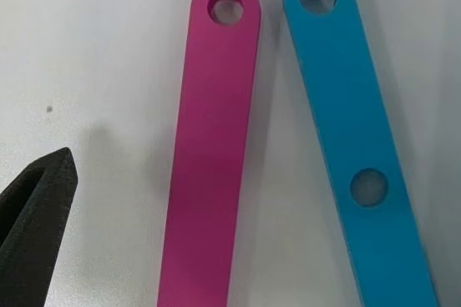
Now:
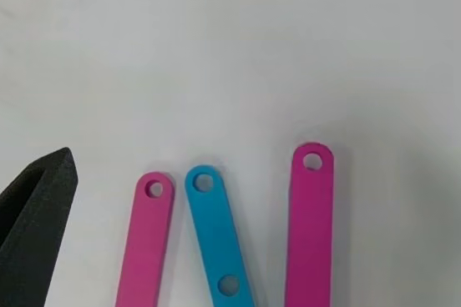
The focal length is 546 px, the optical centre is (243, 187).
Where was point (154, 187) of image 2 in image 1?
[224, 5]
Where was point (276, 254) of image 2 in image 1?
[446, 129]
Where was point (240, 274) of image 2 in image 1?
[390, 168]
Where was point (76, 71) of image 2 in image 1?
out of view
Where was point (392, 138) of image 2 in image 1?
out of view
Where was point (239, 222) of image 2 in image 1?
[379, 71]
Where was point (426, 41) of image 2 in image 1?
out of view
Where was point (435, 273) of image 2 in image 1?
out of view
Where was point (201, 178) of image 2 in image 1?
out of view
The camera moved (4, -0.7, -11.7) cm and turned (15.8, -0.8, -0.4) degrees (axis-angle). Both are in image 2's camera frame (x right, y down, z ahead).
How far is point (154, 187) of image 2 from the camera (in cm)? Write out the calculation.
Same point in image 1: (224, 5)
Lens distortion: small
With the camera's turn undone = (224, 5) rotated by (-15.8, 0.8, 0.4) degrees = (233, 162)
Shift in x = 233 − 154 = 79 px
Pixels from centre = 233 − 243 = -10 px
Depth = (focal length × move right − pixels from centre × move ahead) / shift = (546 × 4 − (-10) × (-11.7)) / 79 = (2184 − 117) / 79 = 2067 / 79 = 26.2 cm
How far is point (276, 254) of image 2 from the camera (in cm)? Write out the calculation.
Same point in image 1: (446, 129)
Lens distortion: small
With the camera's turn undone = (446, 129) rotated by (-15.8, 0.8, 0.4) degrees = (457, 282)
Shift in x = 457 − 276 = 181 px
Pixels from centre = 457 − 243 = 214 px
Depth = (focal length × move right − pixels from centre × move ahead) / shift = (546 × 4 − 214 × (-11.7)) / 181 = (2184 − (-2503.8)) / 181 = 4687.8 / 181 = 25.9 cm
